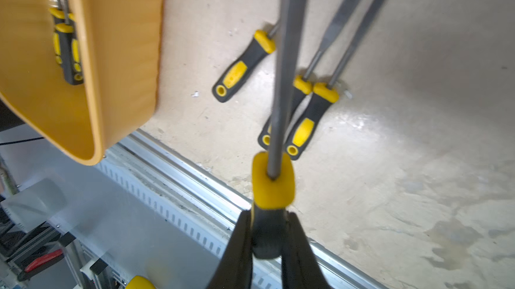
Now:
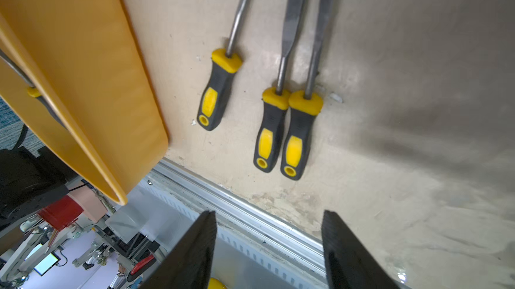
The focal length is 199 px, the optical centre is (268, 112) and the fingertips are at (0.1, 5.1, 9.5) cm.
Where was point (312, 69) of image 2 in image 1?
[340, 66]
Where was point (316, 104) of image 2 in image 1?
[336, 95]
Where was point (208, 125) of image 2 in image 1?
[224, 96]
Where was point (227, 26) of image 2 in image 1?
[273, 14]
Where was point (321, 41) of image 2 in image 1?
[355, 47]
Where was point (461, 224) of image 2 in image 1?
[410, 207]
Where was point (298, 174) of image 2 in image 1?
[298, 154]
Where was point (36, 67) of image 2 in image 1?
out of view
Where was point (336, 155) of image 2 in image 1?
[332, 143]
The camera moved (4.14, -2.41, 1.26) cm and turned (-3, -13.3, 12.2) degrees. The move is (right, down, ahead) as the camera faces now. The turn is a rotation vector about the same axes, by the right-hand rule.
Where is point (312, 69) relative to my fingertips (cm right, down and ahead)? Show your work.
Match in image 1: (340, 66)
Lens distortion: small
With the camera's turn undone = (340, 66) rotated by (3, 13.3, -12.2) degrees = (385, 27)
Disparity in x = 385 - 312 = 73 px
Pixels from centre = 385 - 268 = 117 px
Depth = (focal length * move right - pixels from centre * move ahead) / disparity = (199 * 4.14 - 117 * 1.26) / 73 = (823.86 - 147.42) / 73 = 676.44 / 73 = 9.3 cm
Right of the camera = (x - centre x) * depth / focal length = (312 - 268) * 9.3 / 199 = 2.1 cm
Down from the camera = (y - centre y) * depth / focal length = (69 - 112) * 9.3 / 199 = -2.0 cm
From the fingertips = (right, down, depth) - fingertips = (2.1, -2.0, 9.3) - (0.1, 5.1, 9.5) = (2.0, -7.1, -0.2) cm
If I closed now, would that point be between the fingertips? no
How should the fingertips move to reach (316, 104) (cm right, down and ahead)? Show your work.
Match in image 1: (336, 95)
Lens distortion: small
With the camera's turn undone = (336, 95) rotated by (3, 13.3, -12.2) degrees = (386, 61)
Disparity in x = 386 - 316 = 70 px
Pixels from centre = 386 - 268 = 118 px
Depth = (focal length * move right - pixels from centre * move ahead) / disparity = (199 * 4.14 - 118 * 1.26) / 70 = (823.86 - 148.68) / 70 = 675.18 / 70 = 9.6 cm
Right of the camera = (x - centre x) * depth / focal length = (316 - 268) * 9.6 / 199 = 2.3 cm
Down from the camera = (y - centre y) * depth / focal length = (104 - 112) * 9.6 / 199 = -0.4 cm
From the fingertips = (right, down, depth) - fingertips = (2.3, -0.4, 9.6) - (0.1, 5.1, 9.5) = (2.2, -5.5, 0.1) cm
If I closed now, would that point be between the fingertips? no
